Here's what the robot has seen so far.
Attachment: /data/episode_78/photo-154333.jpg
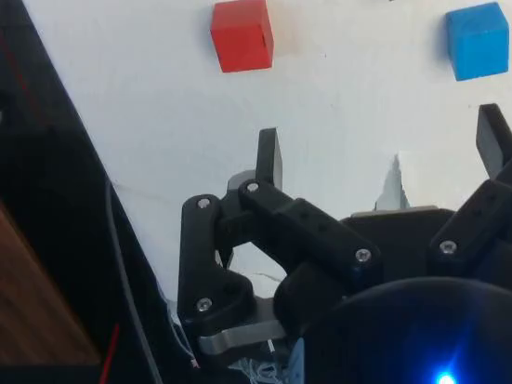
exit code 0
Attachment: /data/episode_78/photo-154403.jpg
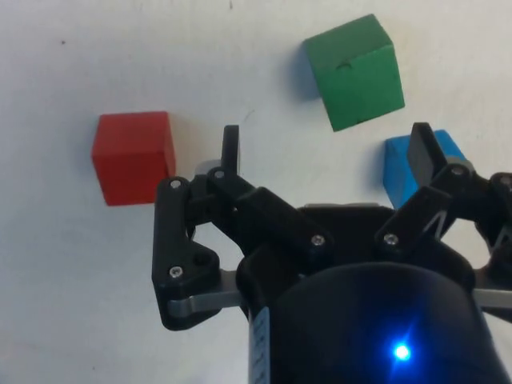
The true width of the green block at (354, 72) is 51 mm.
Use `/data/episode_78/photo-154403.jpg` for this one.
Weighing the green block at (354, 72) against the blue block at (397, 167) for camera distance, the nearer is the green block.
